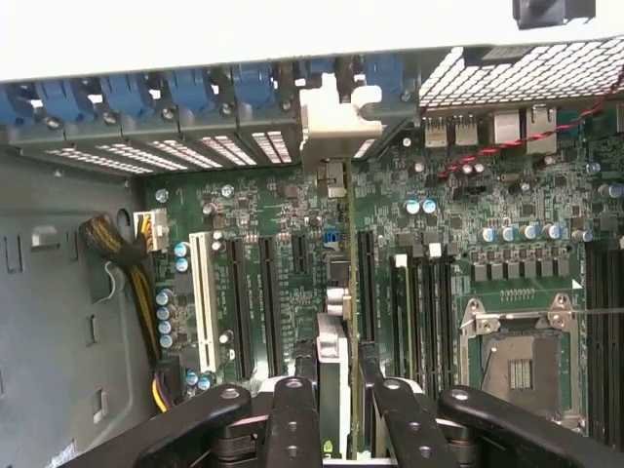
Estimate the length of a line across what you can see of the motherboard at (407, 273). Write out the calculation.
Real size ≈ 28.7 cm
Endpoints: (154, 273), (608, 273)
Size in the image = 608 - 154 = 454 px
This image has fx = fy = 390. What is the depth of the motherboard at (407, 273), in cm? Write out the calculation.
Distance from the camera = focal length × real size / size in the image = 390 × 28.7 / 454 = 24.7 cm
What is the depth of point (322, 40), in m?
0.089
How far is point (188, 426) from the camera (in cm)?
8.6
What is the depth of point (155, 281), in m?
0.243
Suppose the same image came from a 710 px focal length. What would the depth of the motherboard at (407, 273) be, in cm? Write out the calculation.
Distance from the camera = focal length × real size / size in the image = 710 × 28.7 / 454 = 44.9 cm
